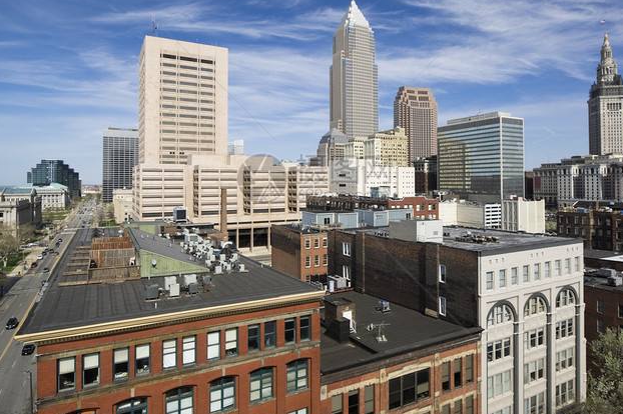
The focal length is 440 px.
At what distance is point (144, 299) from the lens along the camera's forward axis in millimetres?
29660

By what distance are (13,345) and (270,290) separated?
6014 centimetres

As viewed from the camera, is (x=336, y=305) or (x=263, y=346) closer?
(x=263, y=346)

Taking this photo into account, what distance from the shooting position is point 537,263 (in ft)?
141

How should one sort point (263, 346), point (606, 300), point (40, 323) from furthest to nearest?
point (606, 300) > point (263, 346) > point (40, 323)

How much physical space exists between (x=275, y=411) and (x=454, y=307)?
19411mm

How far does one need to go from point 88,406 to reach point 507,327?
3423 cm

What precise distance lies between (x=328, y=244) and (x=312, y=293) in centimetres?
3602

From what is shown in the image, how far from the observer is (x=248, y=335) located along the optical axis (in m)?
29.6

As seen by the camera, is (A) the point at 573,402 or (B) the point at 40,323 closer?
(B) the point at 40,323

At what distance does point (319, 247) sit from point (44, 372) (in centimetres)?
5358

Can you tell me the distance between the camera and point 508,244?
144 feet

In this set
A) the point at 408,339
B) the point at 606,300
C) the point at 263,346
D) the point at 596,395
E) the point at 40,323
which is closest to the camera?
the point at 40,323

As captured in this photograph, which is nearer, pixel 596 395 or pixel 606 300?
pixel 596 395

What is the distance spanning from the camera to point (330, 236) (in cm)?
6462

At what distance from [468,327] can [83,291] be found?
31162 millimetres

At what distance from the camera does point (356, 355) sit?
115ft

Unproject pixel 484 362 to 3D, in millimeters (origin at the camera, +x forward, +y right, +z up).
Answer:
(40162, 15294, -13779)

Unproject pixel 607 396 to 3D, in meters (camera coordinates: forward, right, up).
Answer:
(48.75, 31.71, -20.32)

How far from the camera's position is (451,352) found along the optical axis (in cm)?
3761

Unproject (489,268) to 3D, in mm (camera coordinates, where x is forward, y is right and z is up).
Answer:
(39269, 15586, -5411)

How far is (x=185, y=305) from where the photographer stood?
27.9m

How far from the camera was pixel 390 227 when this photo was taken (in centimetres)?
5140
